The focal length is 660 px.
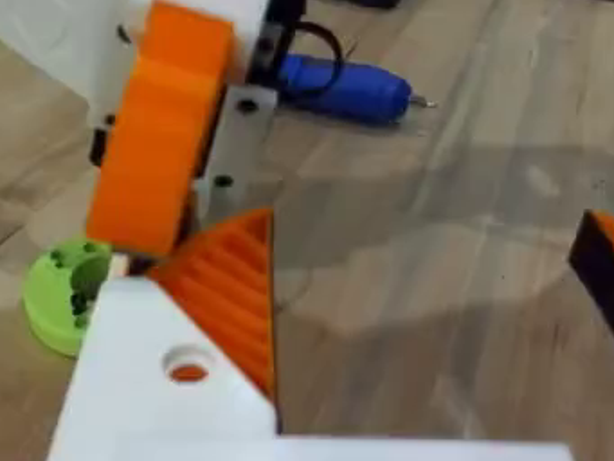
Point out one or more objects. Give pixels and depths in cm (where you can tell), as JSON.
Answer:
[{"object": "lime-green disc", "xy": [67, 290], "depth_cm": 35.7}, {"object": "blue screwdriver", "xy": [348, 83]}]

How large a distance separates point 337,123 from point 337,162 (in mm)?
61

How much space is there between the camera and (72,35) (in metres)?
0.241

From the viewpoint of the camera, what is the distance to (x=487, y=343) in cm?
38.7

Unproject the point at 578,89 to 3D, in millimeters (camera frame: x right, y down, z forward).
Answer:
(269, -141, 663)

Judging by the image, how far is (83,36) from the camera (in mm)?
238

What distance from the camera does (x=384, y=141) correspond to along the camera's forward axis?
1.810ft

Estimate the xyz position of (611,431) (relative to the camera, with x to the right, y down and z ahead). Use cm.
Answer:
(15.6, 10.3, 35.0)

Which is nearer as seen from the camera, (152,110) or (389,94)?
(152,110)

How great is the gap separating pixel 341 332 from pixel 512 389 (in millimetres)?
96

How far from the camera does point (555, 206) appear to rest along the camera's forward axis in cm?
50.1

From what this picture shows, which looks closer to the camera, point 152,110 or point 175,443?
point 175,443

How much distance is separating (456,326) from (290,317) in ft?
0.321

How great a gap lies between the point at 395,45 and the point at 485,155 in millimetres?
217

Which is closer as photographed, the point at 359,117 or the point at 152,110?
the point at 152,110

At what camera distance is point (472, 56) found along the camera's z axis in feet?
2.294

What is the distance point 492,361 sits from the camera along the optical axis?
0.378 meters

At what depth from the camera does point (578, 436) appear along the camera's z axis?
345mm
